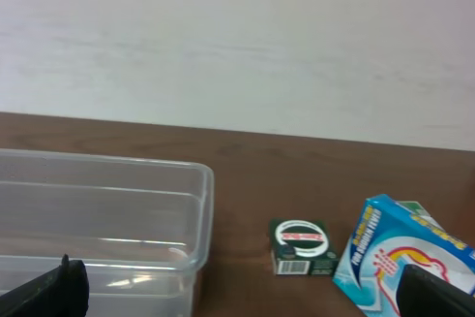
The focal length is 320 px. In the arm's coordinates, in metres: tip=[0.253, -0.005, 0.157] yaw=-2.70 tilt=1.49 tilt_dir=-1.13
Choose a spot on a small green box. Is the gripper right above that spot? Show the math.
Small green box: at (304, 252)
Going straight down, the gripper lands: below the picture
Offset right in the picture ≈ 0.069 m
Offset up in the picture ≈ 0.173 m
Picture right, in the arm's axes = (cos(yaw), sin(yaw)) = (cos(-2.70), sin(-2.70)) = (-0.904, -0.427)
Picture up, in the arm's axes = (-sin(yaw), cos(yaw)) = (0.427, -0.904)
Move = offset right × picture right + offset up × picture up = 0.069 × (-0.904, -0.427) + 0.173 × (0.427, -0.904) = (0.011, -0.186) m
Target = tip + move = (0.253, -0.005) + (0.011, -0.186) = (0.264, -0.191) m
Length of the move = √(0.011² + (-0.186)²) = 0.186 m
Lined up (within 0.02 m)? 0.186 ≥ 0.02, so no
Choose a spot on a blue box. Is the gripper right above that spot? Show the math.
Blue box: at (398, 238)
Going straight down, the gripper lands: below the picture
Offset right in the picture ≈ 0.131 m
Offset up in the picture ≈ 0.132 m
Picture right, in the arm's axes = (cos(yaw), sin(yaw)) = (cos(-2.70), sin(-2.70)) = (-0.904, -0.427)
Picture up, in the arm's axes = (-sin(yaw), cos(yaw)) = (0.427, -0.904)
Move = offset right × picture right + offset up × picture up = 0.131 × (-0.904, -0.427) + 0.132 × (0.427, -0.904) = (-0.062, -0.175) m
Target = tip + move = (0.253, -0.005) + (-0.062, -0.175) = (0.191, -0.180) m
Length of the move = √((-0.062)² + (-0.175)²) = 0.186 m
Lined up (within 0.02 m)? 0.186 ≥ 0.02, so no
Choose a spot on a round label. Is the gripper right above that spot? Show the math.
Round label: at (299, 234)
Going straight down, the gripper lands: below the picture
Offset right in the picture ≈ 0.067 m
Offset up in the picture ≈ 0.198 m
Picture right, in the arm's axes = (cos(yaw), sin(yaw)) = (cos(-2.70), sin(-2.70)) = (-0.904, -0.427)
Picture up, in the arm's axes = (-sin(yaw), cos(yaw)) = (0.427, -0.904)
Move = offset right × picture right + offset up × picture up = 0.067 × (-0.904, -0.427) + 0.198 × (0.427, -0.904) = (0.024, -0.208) m
Target = tip + move = (0.253, -0.005) + (0.024, -0.208) = (0.277, -0.213) m
Length of the move = √(0.024² + (-0.208)²) = 0.209 m
Lined up (within 0.02 m)? 0.209 ≥ 0.02, so no
